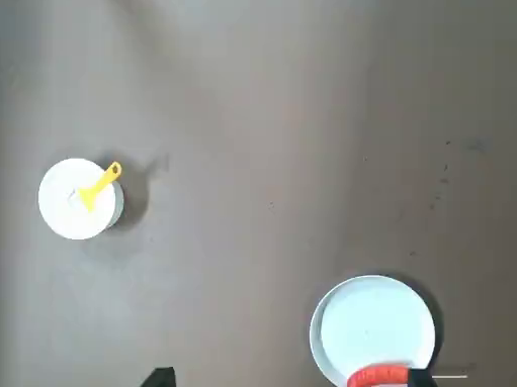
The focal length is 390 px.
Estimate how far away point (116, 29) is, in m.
0.602
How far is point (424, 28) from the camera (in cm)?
56.7
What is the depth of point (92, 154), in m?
0.615
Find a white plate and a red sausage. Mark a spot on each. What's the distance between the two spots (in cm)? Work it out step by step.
White plate: pixel (371, 319), depth ≈ 59.0 cm
Red sausage: pixel (388, 374), depth ≈ 57.3 cm
Offset across the image ≈ 8.0 cm
Depth offset = 59.0 − 57.3 = 1.7 cm
Total distance = √(offset across the image² + depth offset²) = √(8.0² + 1.7²) = 8.2 cm
